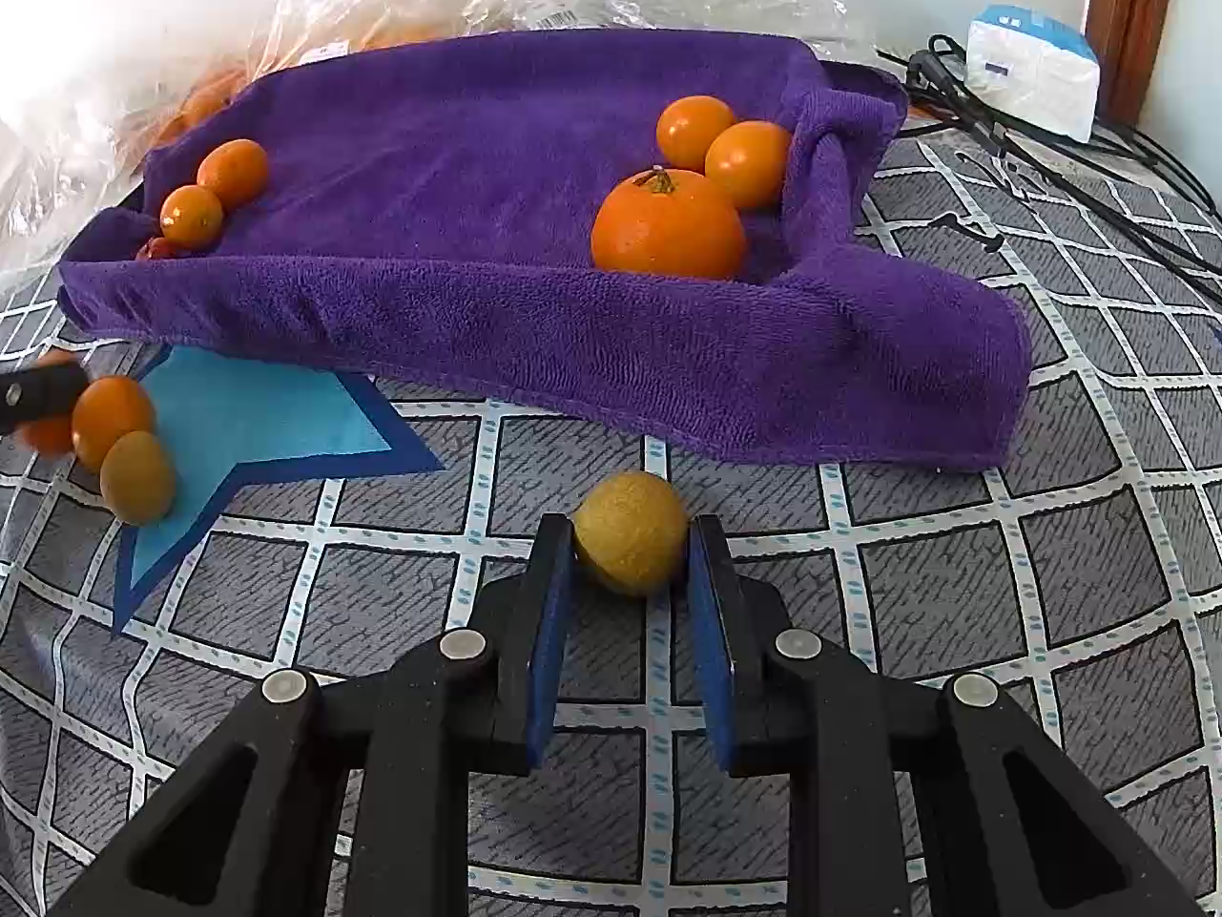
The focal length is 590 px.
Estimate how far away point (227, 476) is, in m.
0.142
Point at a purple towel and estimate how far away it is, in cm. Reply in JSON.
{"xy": [476, 183], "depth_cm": 22.2}
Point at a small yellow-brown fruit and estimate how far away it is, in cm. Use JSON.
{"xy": [631, 533], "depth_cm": 10.6}
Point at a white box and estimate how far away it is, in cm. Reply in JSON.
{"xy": [1034, 83], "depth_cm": 25.4}
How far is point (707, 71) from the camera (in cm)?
25.5
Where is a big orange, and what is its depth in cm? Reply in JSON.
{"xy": [669, 223], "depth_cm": 14.4}
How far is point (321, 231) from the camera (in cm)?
21.0
